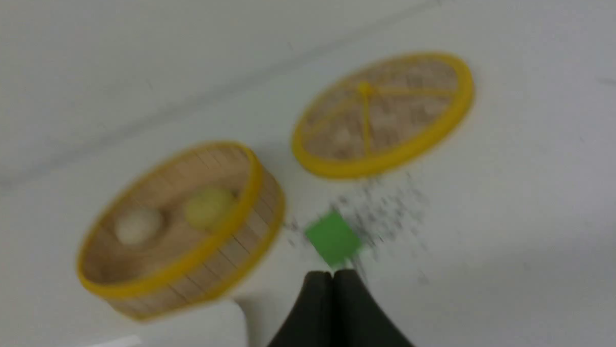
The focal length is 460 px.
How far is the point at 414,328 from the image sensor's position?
0.321 meters

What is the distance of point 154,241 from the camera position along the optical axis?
18.44 inches

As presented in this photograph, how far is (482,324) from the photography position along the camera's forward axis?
0.304 m

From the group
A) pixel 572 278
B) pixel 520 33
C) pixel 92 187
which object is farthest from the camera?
pixel 92 187

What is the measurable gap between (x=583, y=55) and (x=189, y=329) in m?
0.431

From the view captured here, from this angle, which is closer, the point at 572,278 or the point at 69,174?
the point at 572,278

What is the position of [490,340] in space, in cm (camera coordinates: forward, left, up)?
(29.6, -11.7, -10.7)

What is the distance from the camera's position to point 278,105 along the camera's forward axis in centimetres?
62.1

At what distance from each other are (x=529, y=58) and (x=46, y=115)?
0.742 m

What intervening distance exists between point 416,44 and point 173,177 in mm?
328

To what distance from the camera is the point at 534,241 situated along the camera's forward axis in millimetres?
328

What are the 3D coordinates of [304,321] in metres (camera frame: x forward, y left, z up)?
(0.091, 0.001, -0.029)

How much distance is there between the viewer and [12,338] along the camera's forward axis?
0.496 metres

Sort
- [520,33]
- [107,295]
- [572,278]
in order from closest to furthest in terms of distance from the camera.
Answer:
[572,278] → [107,295] → [520,33]

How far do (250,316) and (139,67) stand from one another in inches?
19.61

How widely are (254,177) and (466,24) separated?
0.320 meters

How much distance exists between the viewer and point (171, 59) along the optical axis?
2.376 ft

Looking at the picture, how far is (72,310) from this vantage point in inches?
19.01

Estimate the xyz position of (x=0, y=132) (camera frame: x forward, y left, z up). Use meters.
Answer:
(0.810, 0.540, 0.073)

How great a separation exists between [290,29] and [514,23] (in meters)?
0.317

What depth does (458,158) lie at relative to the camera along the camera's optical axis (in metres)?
0.414

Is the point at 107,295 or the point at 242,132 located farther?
the point at 242,132
